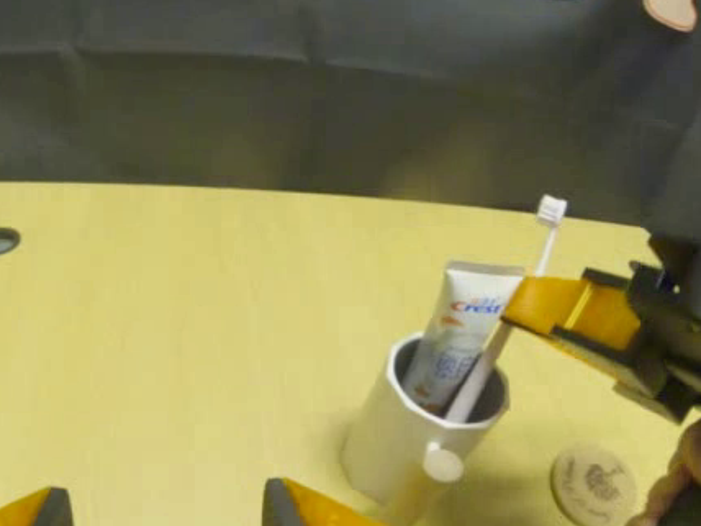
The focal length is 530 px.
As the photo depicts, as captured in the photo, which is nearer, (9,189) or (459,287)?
(459,287)

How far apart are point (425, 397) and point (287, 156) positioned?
52.6 centimetres

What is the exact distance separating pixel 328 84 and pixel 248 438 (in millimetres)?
570

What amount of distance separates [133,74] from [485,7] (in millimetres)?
542

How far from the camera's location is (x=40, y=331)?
40.8cm

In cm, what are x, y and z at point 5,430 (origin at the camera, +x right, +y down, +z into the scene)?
(-25.1, 14.9, 30.9)

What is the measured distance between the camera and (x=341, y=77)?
0.72 meters

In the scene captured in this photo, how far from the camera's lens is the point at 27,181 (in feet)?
2.28

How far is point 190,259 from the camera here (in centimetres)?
56.6

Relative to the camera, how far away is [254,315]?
0.51 m

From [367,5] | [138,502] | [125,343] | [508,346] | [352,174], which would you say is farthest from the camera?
[352,174]

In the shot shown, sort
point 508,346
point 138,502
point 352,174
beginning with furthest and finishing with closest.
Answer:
1. point 352,174
2. point 508,346
3. point 138,502

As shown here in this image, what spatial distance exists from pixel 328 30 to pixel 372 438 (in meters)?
0.61

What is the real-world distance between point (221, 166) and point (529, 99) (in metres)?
0.52

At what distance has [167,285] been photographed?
0.52 meters

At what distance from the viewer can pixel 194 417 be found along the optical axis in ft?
1.24

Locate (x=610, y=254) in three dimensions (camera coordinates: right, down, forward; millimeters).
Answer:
(472, -18, 841)

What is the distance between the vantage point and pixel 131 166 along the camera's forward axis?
73.2 centimetres

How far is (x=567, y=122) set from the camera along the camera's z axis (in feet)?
2.70

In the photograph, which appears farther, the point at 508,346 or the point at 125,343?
the point at 508,346

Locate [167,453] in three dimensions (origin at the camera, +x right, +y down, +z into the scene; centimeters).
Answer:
(-12.5, 16.0, 34.0)

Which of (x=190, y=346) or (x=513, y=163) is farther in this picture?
(x=513, y=163)

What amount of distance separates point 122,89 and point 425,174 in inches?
19.43
